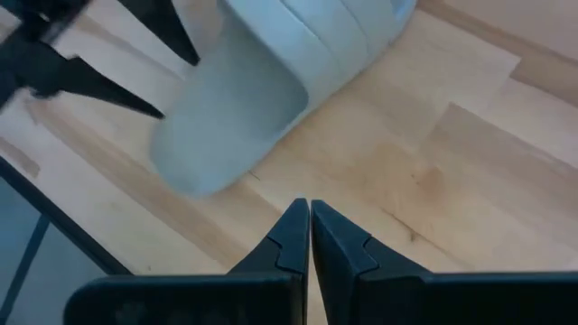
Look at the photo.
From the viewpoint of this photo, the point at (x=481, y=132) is 7.6 in away.
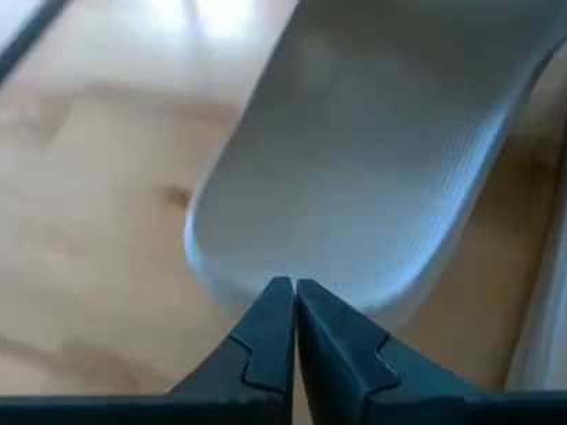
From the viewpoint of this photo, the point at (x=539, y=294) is 5.7 in away.
